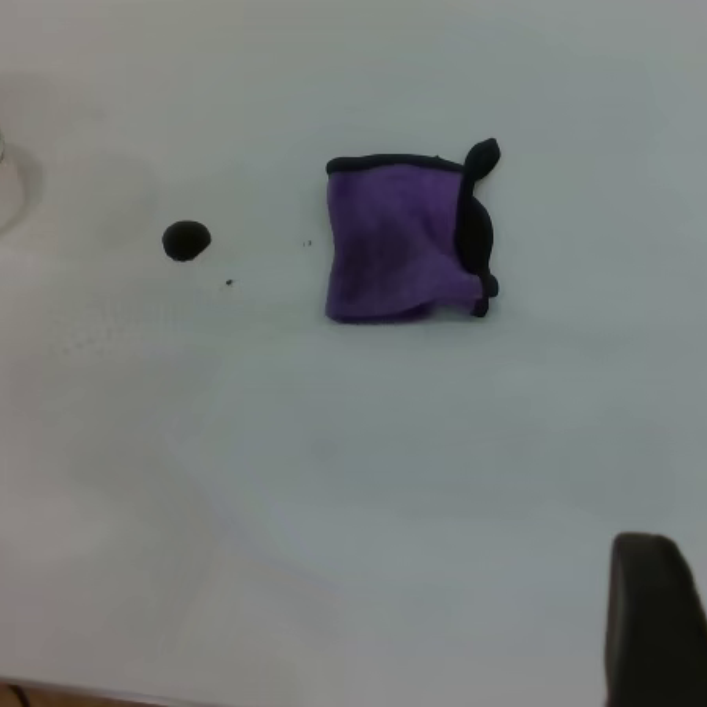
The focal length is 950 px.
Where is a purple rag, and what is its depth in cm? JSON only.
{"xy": [402, 241], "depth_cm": 57.3}
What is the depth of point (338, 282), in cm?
57.0
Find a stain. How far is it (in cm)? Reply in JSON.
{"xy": [186, 241], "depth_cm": 60.2}
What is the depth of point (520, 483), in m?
0.504
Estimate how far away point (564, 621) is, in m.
0.466
